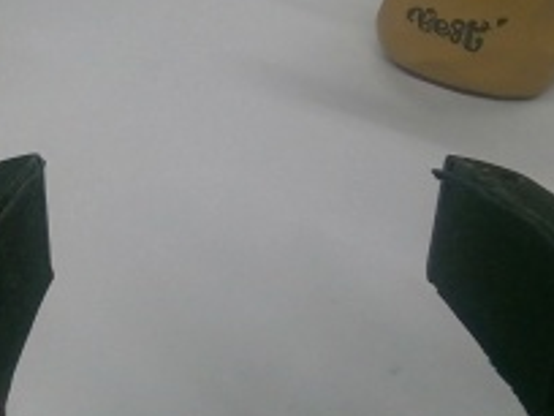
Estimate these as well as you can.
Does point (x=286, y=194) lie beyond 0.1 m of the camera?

Yes.

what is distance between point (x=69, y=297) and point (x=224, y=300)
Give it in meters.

0.059 m.

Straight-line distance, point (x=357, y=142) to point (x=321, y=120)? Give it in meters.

0.021 m.

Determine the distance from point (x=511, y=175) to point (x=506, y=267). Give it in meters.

0.017 m.

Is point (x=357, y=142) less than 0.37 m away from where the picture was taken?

Yes.

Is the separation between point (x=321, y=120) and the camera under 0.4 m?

Yes.

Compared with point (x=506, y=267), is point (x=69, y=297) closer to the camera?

No.

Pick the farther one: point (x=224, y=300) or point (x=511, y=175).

Point (x=224, y=300).

